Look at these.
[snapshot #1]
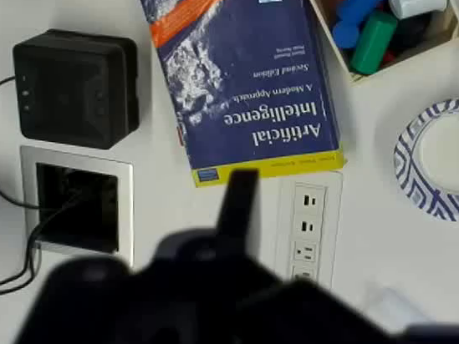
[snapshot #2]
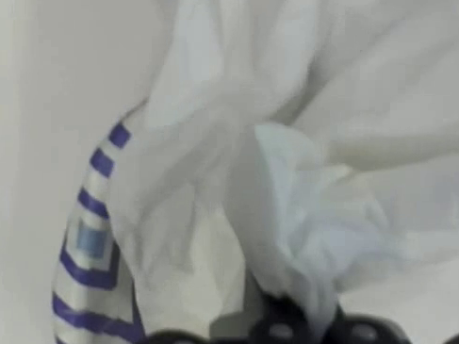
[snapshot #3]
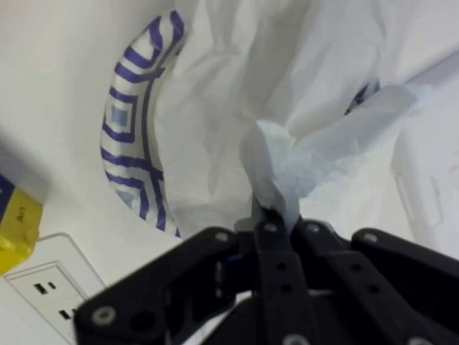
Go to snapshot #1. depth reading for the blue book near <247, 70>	67.6 cm
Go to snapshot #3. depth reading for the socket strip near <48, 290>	25.9 cm
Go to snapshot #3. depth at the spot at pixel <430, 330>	7.7 cm
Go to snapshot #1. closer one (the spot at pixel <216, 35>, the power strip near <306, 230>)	The spot at pixel <216, 35>
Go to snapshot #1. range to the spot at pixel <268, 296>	9.7 cm
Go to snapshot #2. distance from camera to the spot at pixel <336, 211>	15.4 cm
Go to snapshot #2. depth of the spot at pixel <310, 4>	17.5 cm
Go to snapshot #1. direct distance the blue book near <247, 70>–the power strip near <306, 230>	23.3 cm
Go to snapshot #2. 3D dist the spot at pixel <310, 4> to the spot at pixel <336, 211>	5.3 cm
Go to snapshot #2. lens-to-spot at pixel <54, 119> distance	20.0 cm
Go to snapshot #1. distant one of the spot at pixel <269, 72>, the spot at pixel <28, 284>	The spot at pixel <28, 284>
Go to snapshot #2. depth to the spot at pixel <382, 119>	17.1 cm
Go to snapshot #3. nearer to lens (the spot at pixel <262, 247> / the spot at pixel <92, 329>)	The spot at pixel <92, 329>
